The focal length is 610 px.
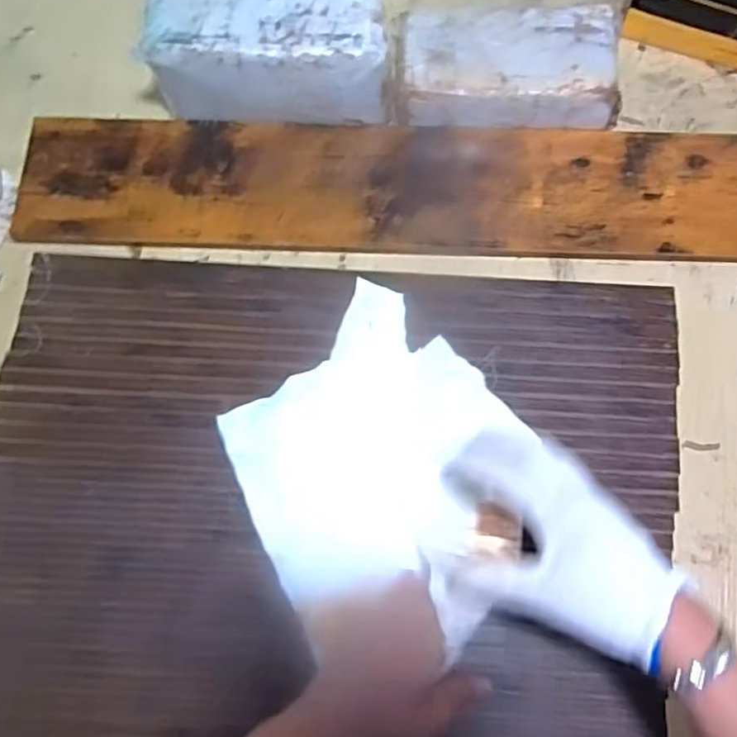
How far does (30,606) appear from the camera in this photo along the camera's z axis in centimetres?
46.6

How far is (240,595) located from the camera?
45.6 centimetres

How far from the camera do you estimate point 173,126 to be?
2.120 feet

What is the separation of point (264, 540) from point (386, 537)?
0.09m

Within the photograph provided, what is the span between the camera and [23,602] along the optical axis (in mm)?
467

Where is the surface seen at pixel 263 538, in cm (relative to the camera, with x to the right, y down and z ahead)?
(-8.0, 13.2, 46.7)

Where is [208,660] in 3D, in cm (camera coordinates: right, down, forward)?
(-11.7, 21.7, 44.3)

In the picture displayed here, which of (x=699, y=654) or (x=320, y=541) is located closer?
(x=699, y=654)

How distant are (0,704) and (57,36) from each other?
0.66 m

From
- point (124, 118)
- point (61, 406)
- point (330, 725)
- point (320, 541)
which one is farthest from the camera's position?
point (124, 118)

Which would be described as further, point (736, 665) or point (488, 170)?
point (488, 170)

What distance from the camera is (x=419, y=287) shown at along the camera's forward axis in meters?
0.53

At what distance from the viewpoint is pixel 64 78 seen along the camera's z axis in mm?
699

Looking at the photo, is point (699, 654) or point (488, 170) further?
point (488, 170)

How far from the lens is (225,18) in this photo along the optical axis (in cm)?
57.0

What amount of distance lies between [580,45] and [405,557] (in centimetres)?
49.6

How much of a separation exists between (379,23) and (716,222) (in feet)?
1.18

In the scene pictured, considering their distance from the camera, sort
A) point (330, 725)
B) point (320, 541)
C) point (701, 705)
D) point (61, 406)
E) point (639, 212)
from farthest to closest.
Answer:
point (639, 212) > point (61, 406) > point (320, 541) > point (330, 725) > point (701, 705)

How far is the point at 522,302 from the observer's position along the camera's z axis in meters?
0.52

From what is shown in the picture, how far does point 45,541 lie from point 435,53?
0.55 metres

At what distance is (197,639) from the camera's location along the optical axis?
0.45 m

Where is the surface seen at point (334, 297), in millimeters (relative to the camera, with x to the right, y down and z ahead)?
(-28, -60, 536)

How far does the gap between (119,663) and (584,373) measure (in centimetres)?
42.8
